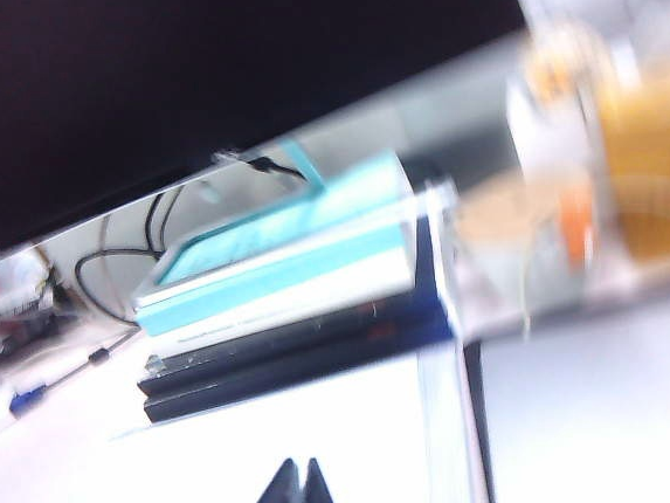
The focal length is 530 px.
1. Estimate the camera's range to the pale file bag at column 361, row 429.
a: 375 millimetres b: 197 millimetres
a
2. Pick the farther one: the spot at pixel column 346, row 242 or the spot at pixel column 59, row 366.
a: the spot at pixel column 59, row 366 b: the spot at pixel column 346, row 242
a
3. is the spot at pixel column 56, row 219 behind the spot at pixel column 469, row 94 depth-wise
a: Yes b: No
b
